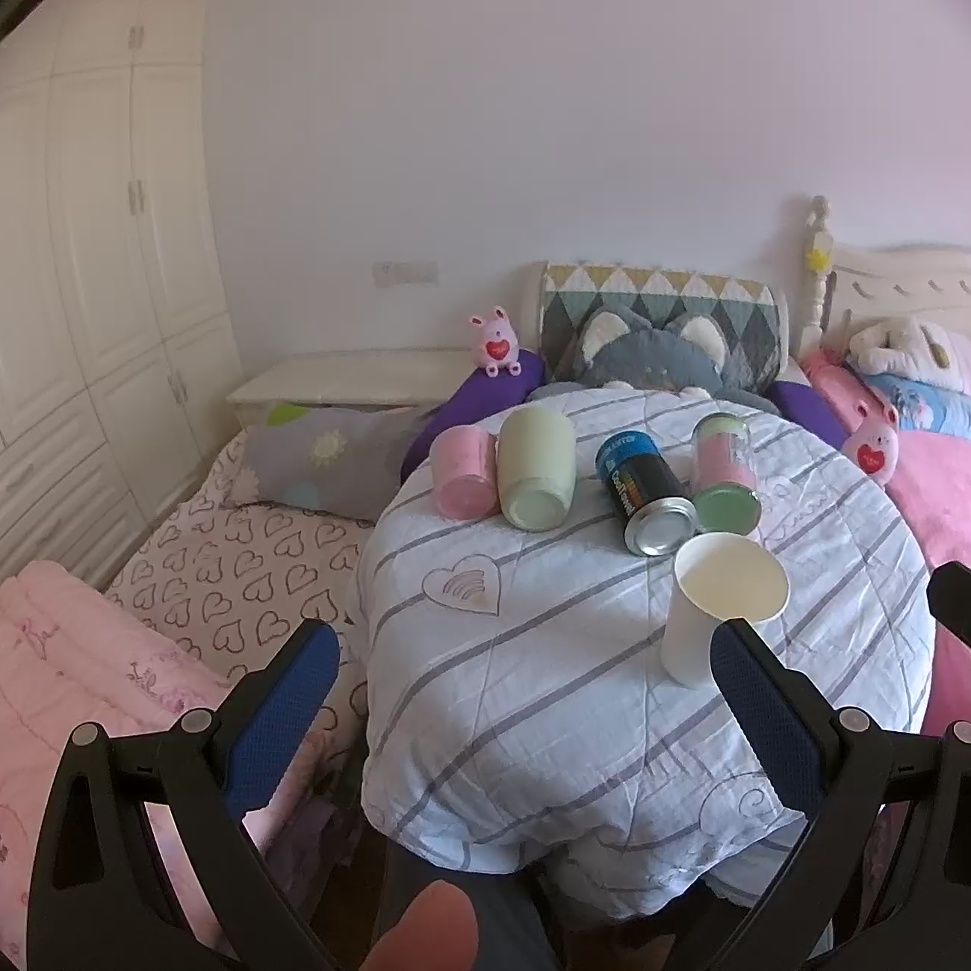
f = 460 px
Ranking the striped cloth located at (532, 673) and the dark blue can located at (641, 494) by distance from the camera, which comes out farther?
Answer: The more distant is the dark blue can.
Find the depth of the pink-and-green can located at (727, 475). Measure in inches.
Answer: It's about 14.4 in away.
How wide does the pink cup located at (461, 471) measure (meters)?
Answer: Just about 0.058 m.
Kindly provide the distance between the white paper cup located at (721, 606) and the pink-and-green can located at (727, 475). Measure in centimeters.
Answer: The distance is about 16.4 cm.
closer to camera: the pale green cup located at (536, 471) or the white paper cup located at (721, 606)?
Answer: The nearer one is the white paper cup.
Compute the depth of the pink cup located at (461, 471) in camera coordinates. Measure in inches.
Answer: 15.9 in.
